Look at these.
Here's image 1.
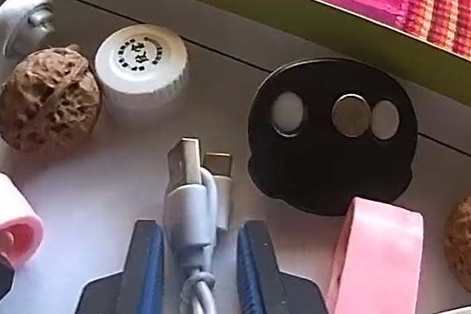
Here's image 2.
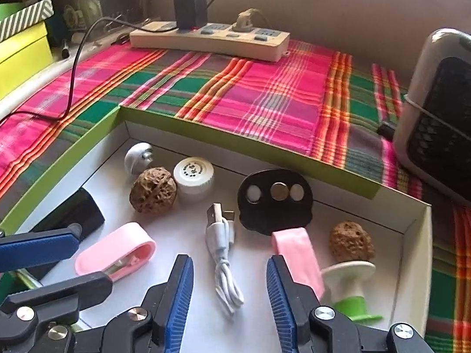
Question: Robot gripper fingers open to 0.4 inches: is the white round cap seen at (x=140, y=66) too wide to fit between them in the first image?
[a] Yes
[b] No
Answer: [a]

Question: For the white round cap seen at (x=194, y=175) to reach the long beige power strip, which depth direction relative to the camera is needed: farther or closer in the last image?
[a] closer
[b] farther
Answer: [b]

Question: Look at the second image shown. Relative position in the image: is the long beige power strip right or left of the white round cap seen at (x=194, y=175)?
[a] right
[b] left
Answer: [a]

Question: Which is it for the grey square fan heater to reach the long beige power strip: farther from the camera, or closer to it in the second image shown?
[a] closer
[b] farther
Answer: [b]

